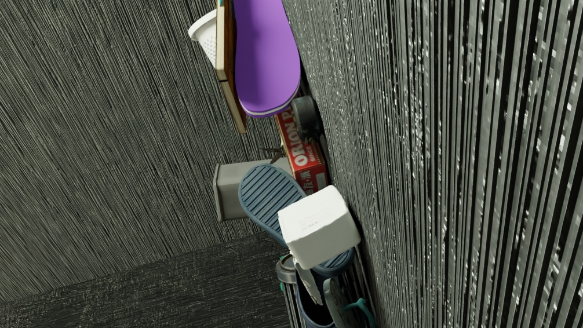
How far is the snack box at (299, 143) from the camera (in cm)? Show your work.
Endpoints: (293, 99), (317, 191)
Real size: about 18.1 cm
Size in pixels = sqrt((317 - 293)^2 + (191 - 99)^2) = 95 px
Focal length: about 530 px
Distance from the camera = focal length * real size / size in pixels = 530 * 18.1 / 95 = 101.0 cm
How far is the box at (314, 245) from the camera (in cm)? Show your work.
Endpoints: (278, 212), (322, 304)
Real size: about 14.5 cm
Size in pixels = sqrt((322 - 278)^2 + (304 - 212)^2) = 102 px
Distance from the camera = focal length * real size / size in pixels = 530 * 14.5 / 102 = 75.3 cm
